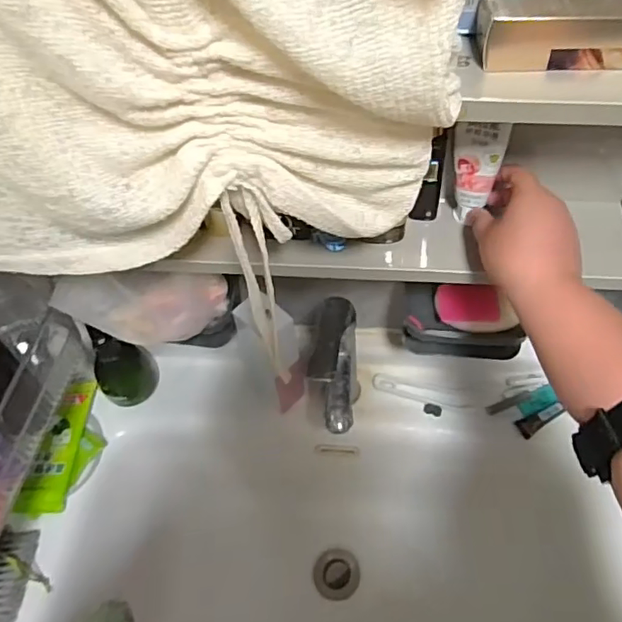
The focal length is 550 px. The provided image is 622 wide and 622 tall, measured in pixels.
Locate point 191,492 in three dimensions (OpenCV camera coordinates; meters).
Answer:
(-0.157, 0.239, 0.785)

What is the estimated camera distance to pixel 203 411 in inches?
30.82

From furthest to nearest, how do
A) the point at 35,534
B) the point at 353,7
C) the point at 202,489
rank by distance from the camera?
the point at 202,489 → the point at 35,534 → the point at 353,7

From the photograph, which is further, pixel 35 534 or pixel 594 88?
pixel 35 534

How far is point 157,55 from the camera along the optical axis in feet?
0.874

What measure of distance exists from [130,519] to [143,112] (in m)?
0.606

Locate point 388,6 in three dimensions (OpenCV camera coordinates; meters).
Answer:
(0.034, -0.132, 0.222)

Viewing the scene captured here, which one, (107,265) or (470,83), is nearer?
(470,83)

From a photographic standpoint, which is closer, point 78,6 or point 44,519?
point 78,6

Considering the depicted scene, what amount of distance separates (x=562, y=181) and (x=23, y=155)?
1.486ft

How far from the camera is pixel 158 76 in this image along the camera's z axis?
0.274m

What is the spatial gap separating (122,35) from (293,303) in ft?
1.450

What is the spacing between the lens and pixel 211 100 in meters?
0.283

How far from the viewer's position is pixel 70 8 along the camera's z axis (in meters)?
0.255

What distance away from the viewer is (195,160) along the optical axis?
1.018ft

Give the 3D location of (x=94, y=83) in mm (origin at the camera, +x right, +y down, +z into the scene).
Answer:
(-106, -113, 270)

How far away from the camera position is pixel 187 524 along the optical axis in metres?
0.787

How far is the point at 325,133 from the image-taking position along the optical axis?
306mm

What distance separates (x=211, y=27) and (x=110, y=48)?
0.058m

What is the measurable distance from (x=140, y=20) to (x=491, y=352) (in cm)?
42.8

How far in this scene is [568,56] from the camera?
12.64 inches

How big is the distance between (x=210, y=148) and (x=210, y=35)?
0.067 meters

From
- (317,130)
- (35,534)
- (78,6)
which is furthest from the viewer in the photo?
(35,534)
